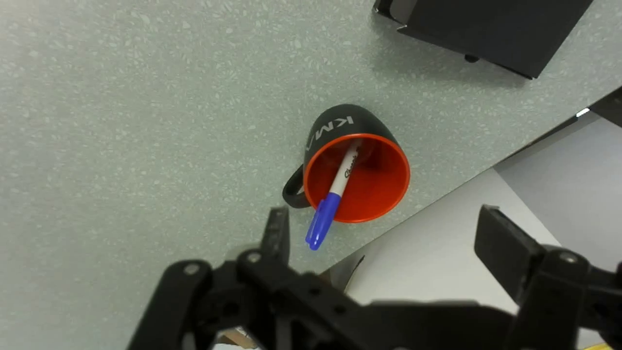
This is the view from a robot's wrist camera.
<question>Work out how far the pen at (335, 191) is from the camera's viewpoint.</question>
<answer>309 millimetres</answer>
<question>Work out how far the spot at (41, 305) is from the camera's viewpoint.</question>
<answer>493 millimetres</answer>
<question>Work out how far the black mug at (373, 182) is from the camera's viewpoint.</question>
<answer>346 millimetres</answer>
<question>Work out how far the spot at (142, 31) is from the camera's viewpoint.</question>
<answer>307 millimetres</answer>
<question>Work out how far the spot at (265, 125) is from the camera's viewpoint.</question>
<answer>360 millimetres</answer>
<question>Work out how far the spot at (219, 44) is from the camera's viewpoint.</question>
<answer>315 millimetres</answer>
